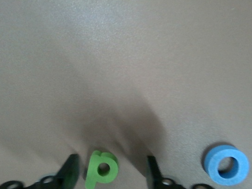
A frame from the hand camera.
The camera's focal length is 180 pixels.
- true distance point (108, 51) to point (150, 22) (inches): 1.5
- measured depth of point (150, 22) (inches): 5.4
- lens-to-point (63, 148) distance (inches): 5.9
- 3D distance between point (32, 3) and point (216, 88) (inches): 6.2
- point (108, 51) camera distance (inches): 5.5
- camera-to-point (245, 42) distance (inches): 5.5
